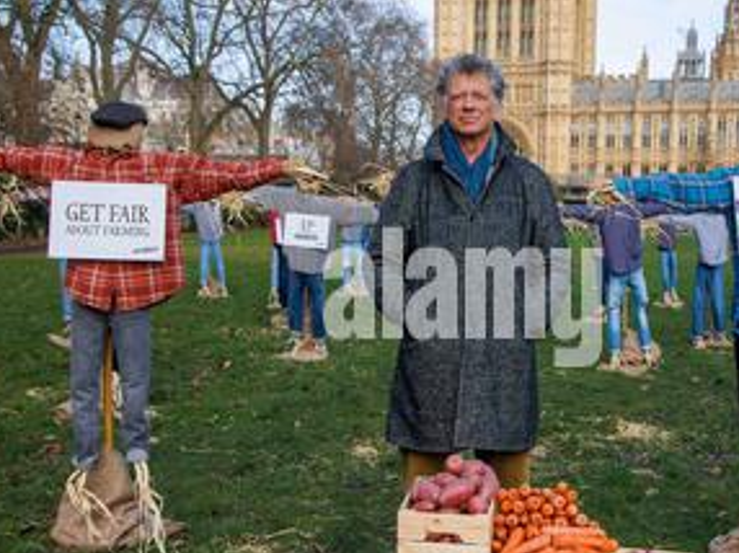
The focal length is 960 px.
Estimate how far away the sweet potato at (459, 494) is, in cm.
409.0
